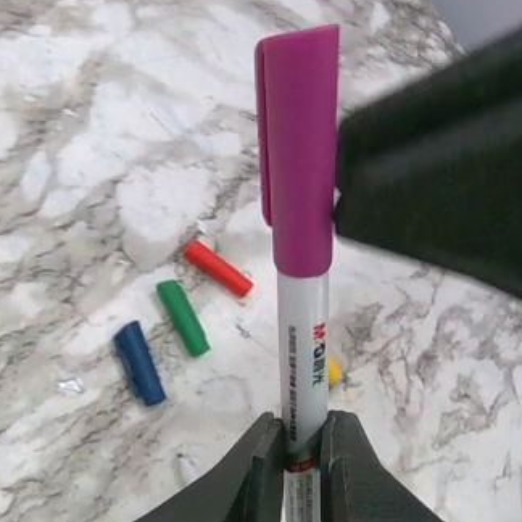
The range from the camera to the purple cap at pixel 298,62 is 9 cm.
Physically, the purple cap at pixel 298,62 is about 4 cm in length.
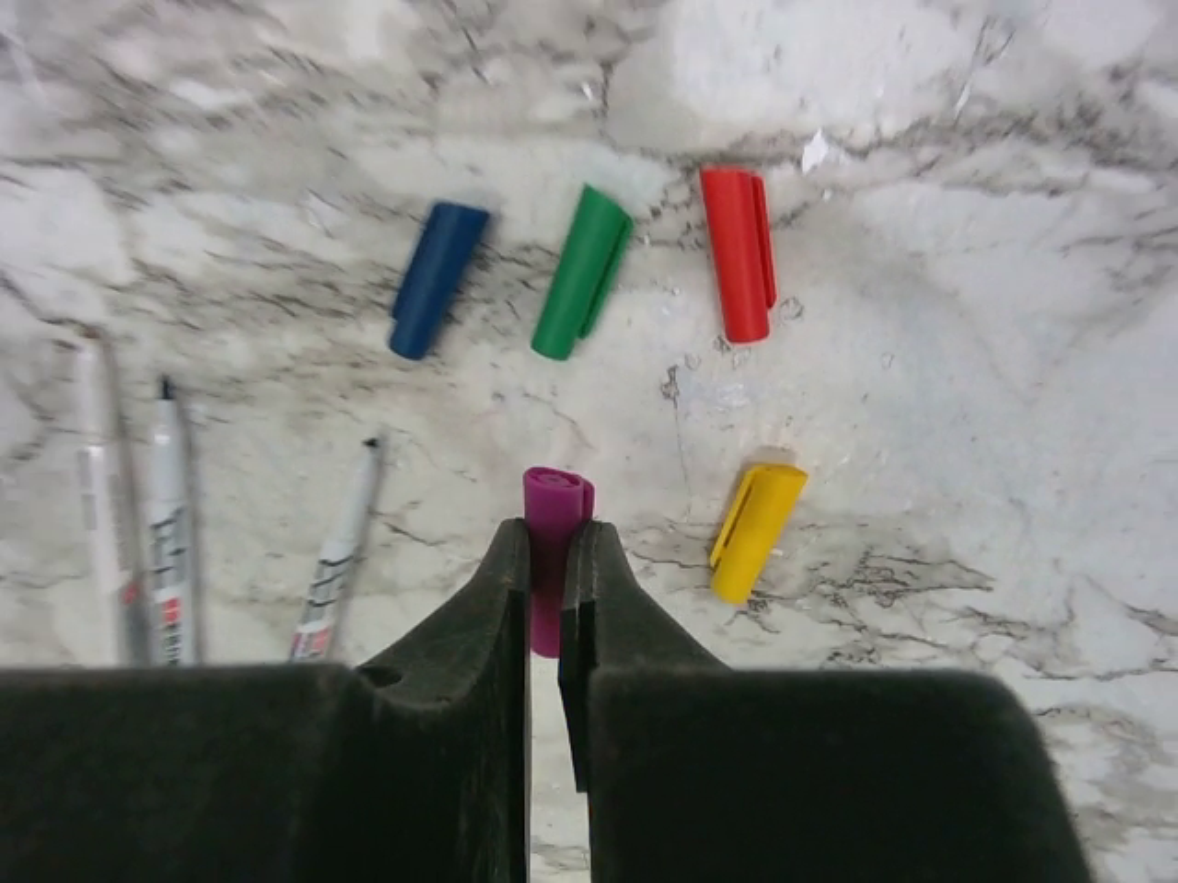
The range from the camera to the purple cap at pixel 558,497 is 14 cm.
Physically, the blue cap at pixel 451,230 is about 4 cm in length.
